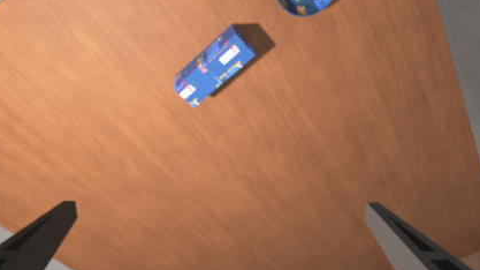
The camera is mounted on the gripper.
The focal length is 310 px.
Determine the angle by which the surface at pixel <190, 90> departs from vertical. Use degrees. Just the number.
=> 90
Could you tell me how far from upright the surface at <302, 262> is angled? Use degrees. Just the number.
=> 90
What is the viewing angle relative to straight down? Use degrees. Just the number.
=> 35
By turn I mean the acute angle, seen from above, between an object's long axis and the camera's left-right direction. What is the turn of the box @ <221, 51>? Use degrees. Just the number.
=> 40
